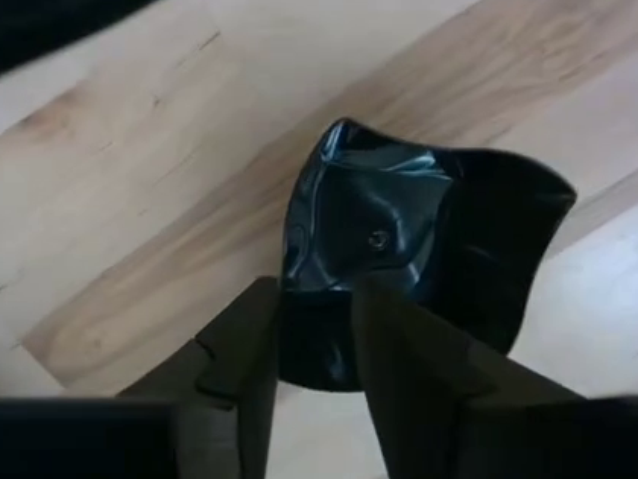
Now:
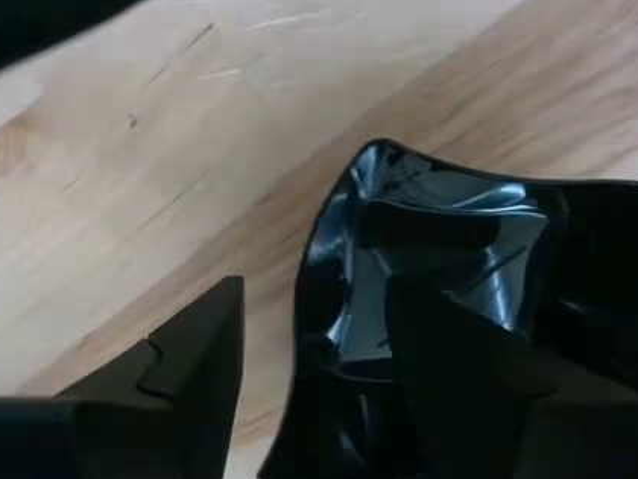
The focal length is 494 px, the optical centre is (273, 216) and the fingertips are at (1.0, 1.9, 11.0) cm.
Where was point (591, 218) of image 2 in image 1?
[476, 178]
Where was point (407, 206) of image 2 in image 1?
[355, 168]
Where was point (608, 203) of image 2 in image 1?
[487, 169]
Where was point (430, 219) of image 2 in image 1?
[371, 179]
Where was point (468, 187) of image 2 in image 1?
[398, 156]
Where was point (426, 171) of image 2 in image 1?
[372, 142]
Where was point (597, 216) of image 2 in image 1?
[480, 177]
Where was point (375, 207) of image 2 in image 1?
[333, 169]
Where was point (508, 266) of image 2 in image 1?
[424, 216]
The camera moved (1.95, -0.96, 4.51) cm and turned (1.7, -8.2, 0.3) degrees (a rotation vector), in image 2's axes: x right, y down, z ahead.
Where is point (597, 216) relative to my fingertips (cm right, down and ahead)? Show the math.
Same point in image 1: (480, 177)
Lens distortion: small, but the shift is too small to rely on once the turn is undone
Estimated depth ≈ 10.5 cm
Right of the camera = (x - centre x) · depth / focal length = (597 - 273) · 10.5 / 494 = 6.9 cm
Down from the camera = (y - centre y) · depth / focal length = (216 - 216) · 10.5 / 494 = 0.0 cm
Offset = (right, down, depth) - fingertips = (6.9, 0.0, 10.5) - (1.0, 1.9, 11.0) = (5.9, -1.9, -0.5) cm
Between the fingers? no
